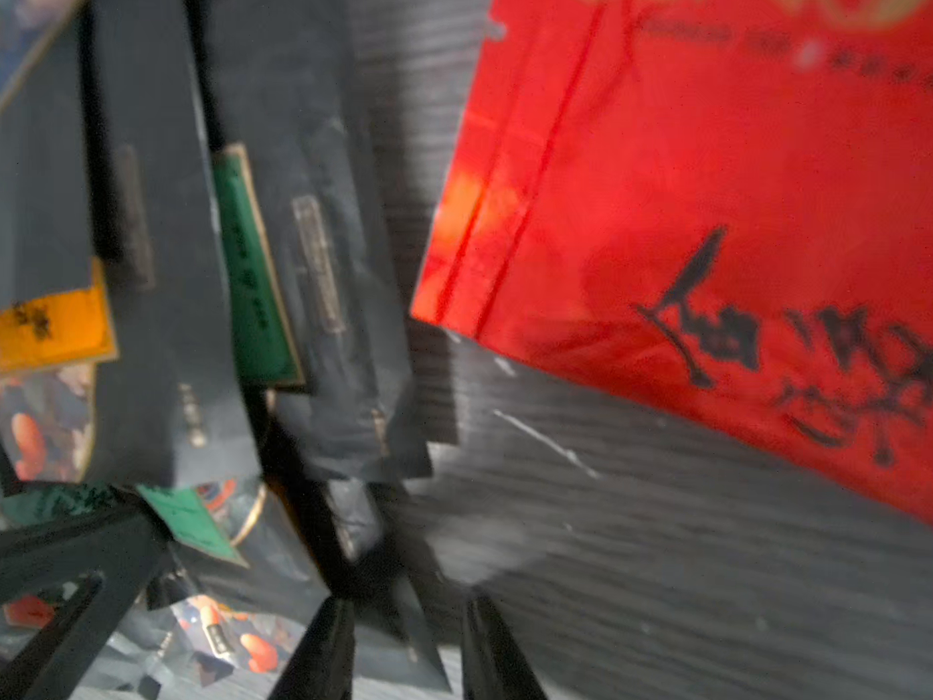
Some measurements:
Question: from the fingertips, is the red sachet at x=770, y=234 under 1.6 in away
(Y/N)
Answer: N.

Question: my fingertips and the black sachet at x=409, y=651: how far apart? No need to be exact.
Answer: 1 cm.

